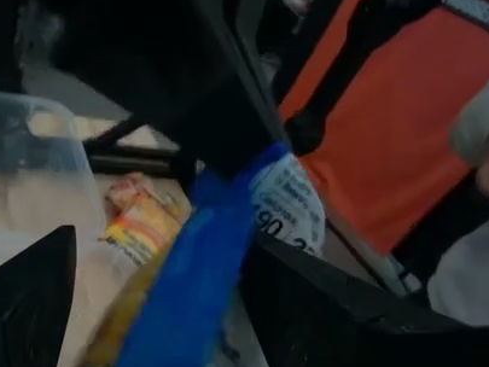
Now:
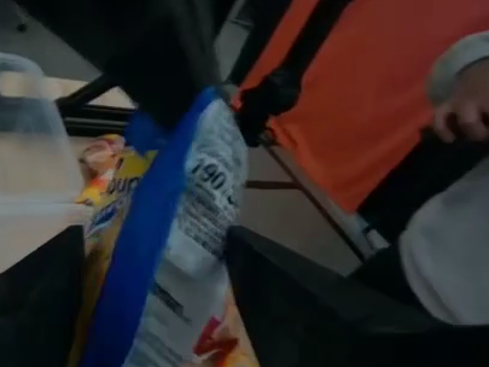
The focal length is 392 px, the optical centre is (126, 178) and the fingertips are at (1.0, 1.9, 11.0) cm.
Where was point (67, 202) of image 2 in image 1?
[91, 238]
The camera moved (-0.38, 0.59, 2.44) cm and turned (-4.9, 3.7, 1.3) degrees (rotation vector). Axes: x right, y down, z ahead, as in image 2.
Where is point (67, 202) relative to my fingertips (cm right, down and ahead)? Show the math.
Match in image 1: (91, 238)
Lens distortion: small
Without the rotation = (91, 238) rotated by (4.9, -3.7, -1.3) degrees = (67, 205)
Disparity in y = 205 − 202 = 3 px, too small to triangulate
Depth ≈ 34.9 cm
Right of the camera = (x − centre x) × depth ÷ focal length = (67 − 126) × 34.9 ÷ 392 = -5.3 cm
Down from the camera = (y − centre y) × depth ÷ focal length = (202 − 178) × 34.9 ÷ 392 = 2.1 cm
Offset = (right, down, depth) − fingertips = (-5.3, 2.1, 34.9) − (1.0, 1.9, 11.0) = (-6.3, 0.2, 23.9) cm
Would closing now pinch that exact spot? no
